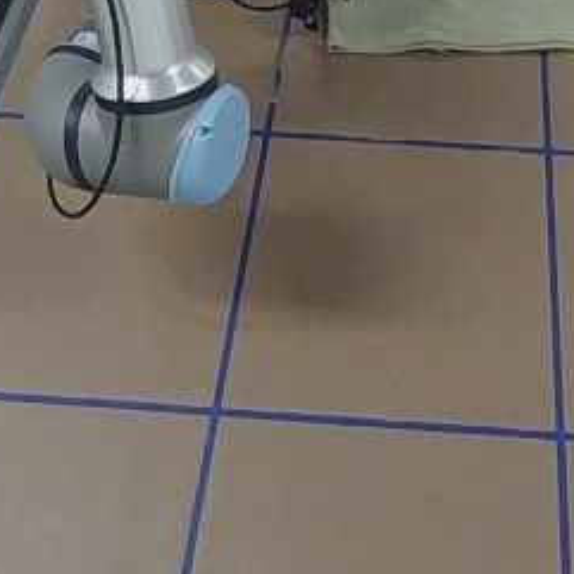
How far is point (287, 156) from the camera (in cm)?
122.6
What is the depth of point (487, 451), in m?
0.99
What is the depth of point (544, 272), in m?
1.12
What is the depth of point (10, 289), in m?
1.11
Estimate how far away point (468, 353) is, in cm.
105.8
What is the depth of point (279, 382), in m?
1.04
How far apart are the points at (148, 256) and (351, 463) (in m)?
0.38
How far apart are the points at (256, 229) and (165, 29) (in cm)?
43.7
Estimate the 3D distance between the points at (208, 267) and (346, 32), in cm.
43.4
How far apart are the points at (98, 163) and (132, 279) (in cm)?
33.2
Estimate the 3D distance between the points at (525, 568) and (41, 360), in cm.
60.4
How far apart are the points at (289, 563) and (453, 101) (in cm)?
65.8
